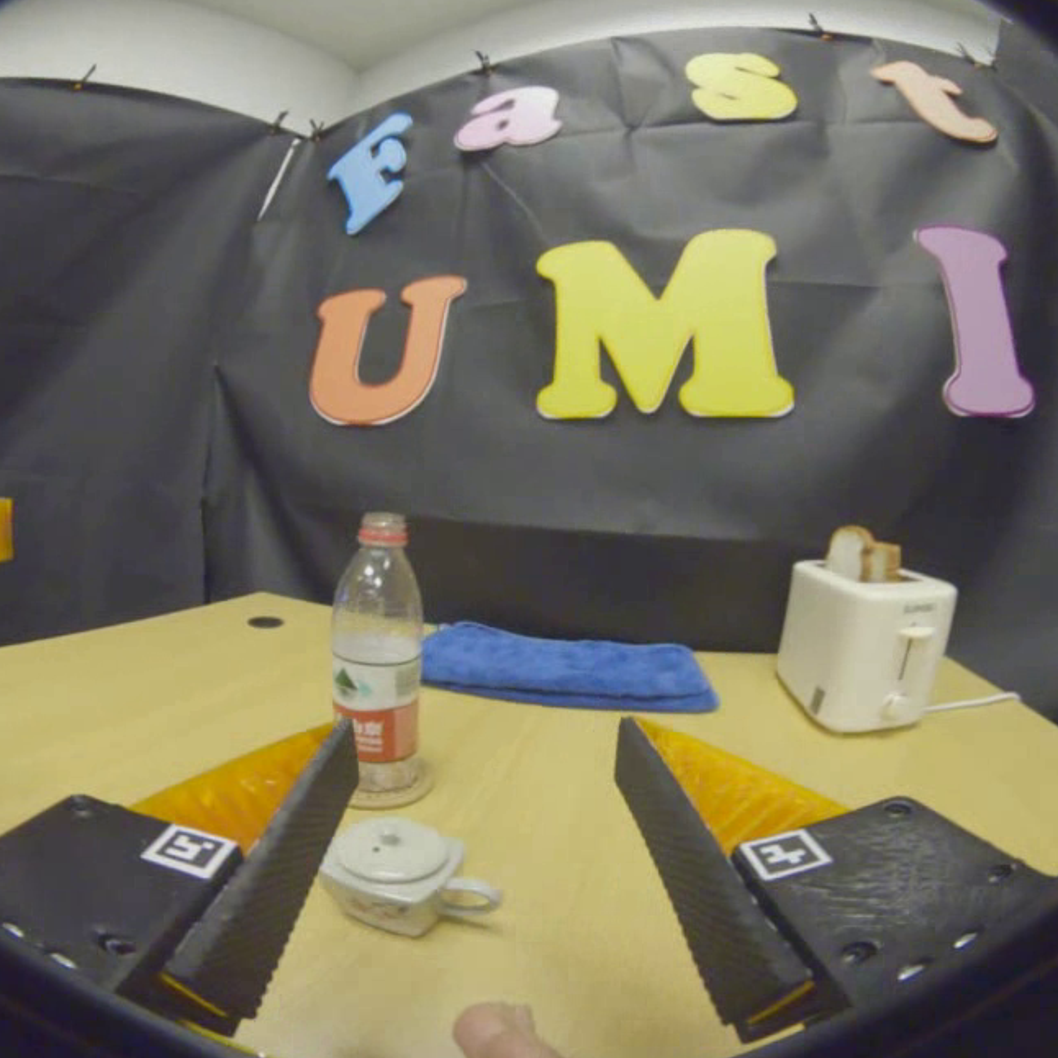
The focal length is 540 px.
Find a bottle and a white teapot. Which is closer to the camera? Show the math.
Bottle: at (377, 619), depth ≈ 33.5 cm
White teapot: at (392, 862), depth ≈ 19.9 cm
Compare the depths: 19.9 < 33.5
Answer: white teapot
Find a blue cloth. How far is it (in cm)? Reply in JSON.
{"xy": [485, 660], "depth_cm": 63.5}
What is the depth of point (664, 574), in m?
0.684
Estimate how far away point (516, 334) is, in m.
0.765
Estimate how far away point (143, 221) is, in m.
0.888
